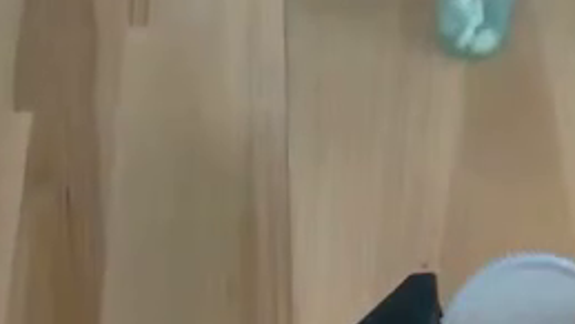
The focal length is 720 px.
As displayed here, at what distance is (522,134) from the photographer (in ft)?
0.68

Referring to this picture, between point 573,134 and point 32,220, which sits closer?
point 573,134

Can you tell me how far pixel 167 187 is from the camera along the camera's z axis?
0.38 m

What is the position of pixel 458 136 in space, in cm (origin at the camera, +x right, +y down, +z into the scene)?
(5.1, -0.8, 20.9)

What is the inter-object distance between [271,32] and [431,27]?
7.58 inches

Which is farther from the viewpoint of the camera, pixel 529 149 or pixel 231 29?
pixel 231 29

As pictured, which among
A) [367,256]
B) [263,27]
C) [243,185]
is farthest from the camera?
[263,27]

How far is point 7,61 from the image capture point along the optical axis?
1.397ft

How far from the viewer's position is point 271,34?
0.41 m

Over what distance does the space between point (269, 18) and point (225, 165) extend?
8.8cm

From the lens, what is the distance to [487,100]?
0.21 metres

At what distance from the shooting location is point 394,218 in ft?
0.67

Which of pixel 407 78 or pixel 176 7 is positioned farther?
pixel 176 7

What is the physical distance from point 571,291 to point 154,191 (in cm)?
31.4

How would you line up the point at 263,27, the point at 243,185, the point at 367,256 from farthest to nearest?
the point at 263,27, the point at 243,185, the point at 367,256

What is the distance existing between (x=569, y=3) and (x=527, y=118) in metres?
0.04

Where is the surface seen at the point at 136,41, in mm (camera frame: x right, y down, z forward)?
(-78, -65, 418)

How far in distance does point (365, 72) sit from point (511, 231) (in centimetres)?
6.6

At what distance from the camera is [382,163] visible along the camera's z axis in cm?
21.0

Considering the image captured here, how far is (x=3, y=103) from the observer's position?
41.7 centimetres

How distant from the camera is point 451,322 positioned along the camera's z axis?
0.289 ft

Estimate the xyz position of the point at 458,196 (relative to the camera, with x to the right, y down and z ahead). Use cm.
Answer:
(4.9, 1.0, 20.3)

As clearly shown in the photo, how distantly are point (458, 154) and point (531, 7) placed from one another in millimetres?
57
